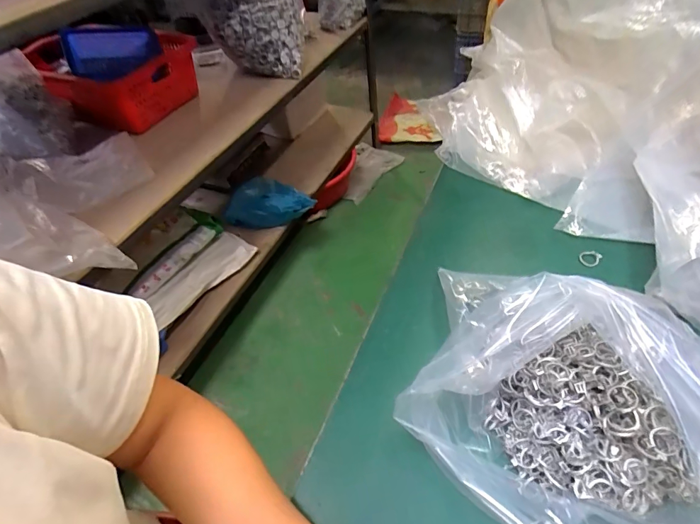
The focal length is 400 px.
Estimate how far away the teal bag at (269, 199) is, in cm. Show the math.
Endpoints: (233, 192), (306, 212)
Actual size: about 25.1 cm
Size in pixels = sqrt((306 - 233)^2 + (212 - 192)^2) = 76 px
Distance = focal length * actual size / size in pixels = 400 * 25.1 / 76 = 132.1 cm
